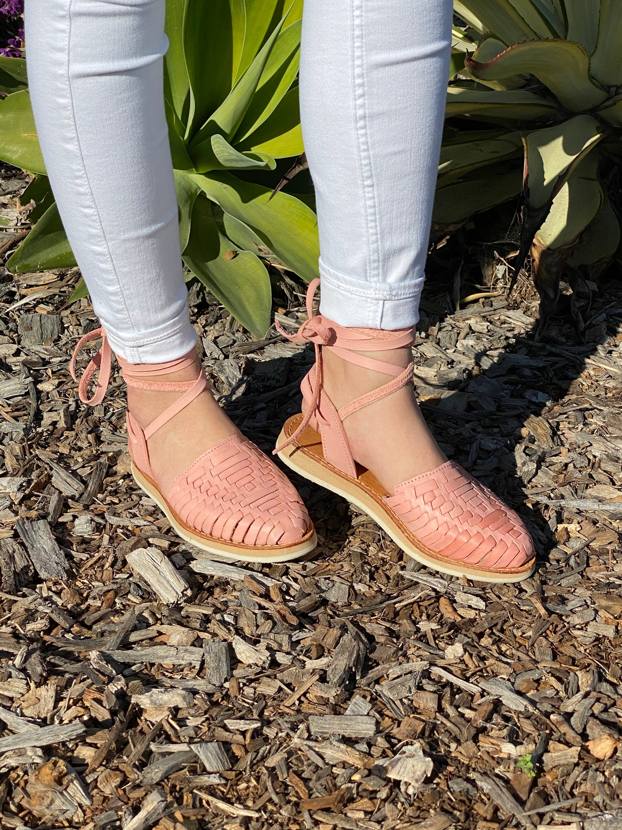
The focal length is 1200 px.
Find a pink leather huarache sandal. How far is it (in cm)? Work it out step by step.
Pixel: (419, 501)
Opposite edges: (280, 330), (503, 581)
Size in pixels = sqrt((503 - 280)^2 + (581 - 330)^2) = 336 px
Real size: about 25.6 cm
Distance from the camera = focal length * real size / size in pixels = 1200 * 25.6 / 336 = 91.4 cm
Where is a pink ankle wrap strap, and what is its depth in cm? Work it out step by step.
Pixel: (348, 354)
Opposite edges: (315, 362), (413, 340)
Size in pixels = sqrt((413 - 315)^2 + (362 - 340)^2) = 100 px
Real size: about 7.5 cm
Distance from the camera = focal length * real size / size in pixels = 1200 * 7.5 / 100 = 90.0 cm
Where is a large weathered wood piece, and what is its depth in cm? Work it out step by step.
Pixel: (158, 574)
Opposite edges: (132, 550), (183, 598)
Size in pixels = sqrt((183 - 132)^2 + (598 - 550)^2) = 70 px
Real size: about 5.4 cm
Distance from the camera = focal length * real size / size in pixels = 1200 * 5.4 / 70 = 92.6 cm
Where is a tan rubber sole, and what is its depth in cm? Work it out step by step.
Pixel: (377, 506)
Opposite edges: (280, 439), (518, 581)
Size in pixels = sqrt((518 - 280)^2 + (581 - 439)^2) = 277 px
Real size: about 22.0 cm
Distance from the camera = focal length * real size / size in pixels = 1200 * 22.0 / 277 = 95.3 cm
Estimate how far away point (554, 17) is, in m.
1.247
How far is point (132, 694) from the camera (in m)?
0.836
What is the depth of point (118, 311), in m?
0.872
